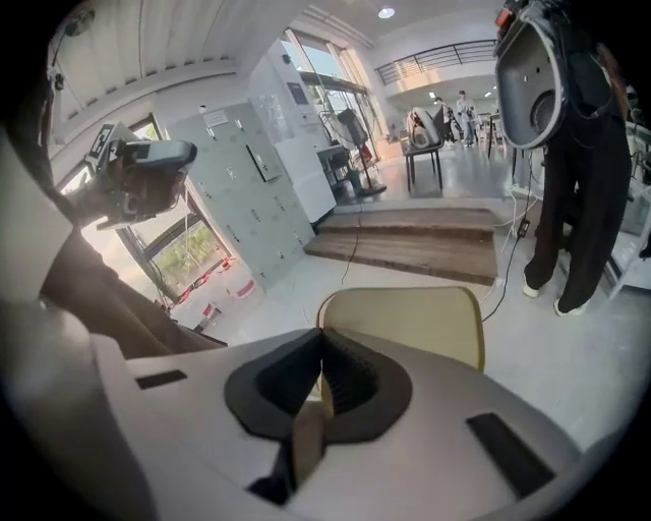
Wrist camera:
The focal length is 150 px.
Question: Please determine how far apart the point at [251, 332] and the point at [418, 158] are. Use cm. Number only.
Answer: 436

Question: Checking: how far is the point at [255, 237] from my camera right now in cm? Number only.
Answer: 148

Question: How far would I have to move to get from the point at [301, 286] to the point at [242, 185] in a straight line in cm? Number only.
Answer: 114

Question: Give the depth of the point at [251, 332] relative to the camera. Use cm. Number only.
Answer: 124

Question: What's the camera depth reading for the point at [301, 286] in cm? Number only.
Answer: 147

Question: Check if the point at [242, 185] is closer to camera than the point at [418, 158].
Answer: Yes

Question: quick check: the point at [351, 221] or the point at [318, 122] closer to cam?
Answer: point at [351, 221]

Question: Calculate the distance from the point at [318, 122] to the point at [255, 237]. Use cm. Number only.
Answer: 247

